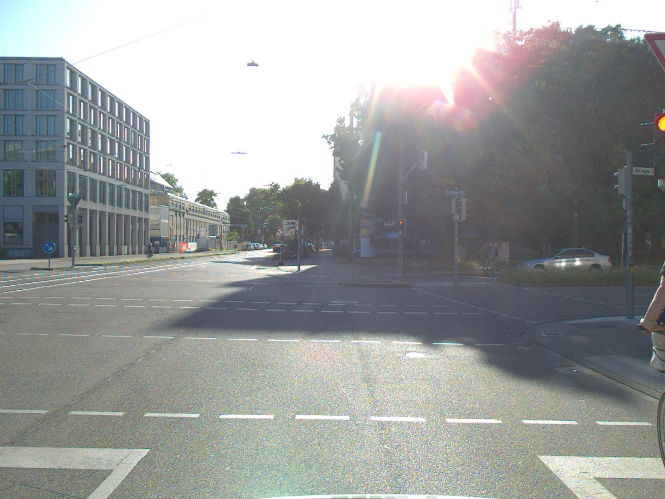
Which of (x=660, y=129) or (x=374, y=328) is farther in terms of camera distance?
(x=374, y=328)

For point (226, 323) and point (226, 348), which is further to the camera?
point (226, 323)

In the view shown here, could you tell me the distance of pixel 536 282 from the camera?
79.1 ft

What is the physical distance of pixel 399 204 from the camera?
40608 mm

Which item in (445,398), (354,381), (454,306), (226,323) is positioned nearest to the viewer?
(445,398)

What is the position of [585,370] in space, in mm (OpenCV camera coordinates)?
(3431, 1564, 9038)

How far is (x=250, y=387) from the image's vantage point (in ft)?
25.1

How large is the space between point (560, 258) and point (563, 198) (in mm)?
19543

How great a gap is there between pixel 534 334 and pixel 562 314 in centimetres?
398

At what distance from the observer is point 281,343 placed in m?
10.9

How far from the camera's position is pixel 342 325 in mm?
13557

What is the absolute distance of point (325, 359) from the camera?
31.3 ft

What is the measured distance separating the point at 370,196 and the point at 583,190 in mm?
15353

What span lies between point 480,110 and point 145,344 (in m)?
35.5

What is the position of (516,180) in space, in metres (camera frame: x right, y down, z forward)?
(11.62, -4.17, 42.15)

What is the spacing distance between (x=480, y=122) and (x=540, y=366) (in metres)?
36.0

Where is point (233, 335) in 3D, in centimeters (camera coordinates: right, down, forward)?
(-172, 142, 1171)

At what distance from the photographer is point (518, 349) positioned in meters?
10.7

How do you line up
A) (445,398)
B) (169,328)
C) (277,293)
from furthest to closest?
(277,293) > (169,328) > (445,398)

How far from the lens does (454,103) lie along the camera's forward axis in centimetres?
4370

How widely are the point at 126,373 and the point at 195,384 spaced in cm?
109

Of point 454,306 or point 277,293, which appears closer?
point 454,306

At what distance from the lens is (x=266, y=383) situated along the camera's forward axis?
7.78 m
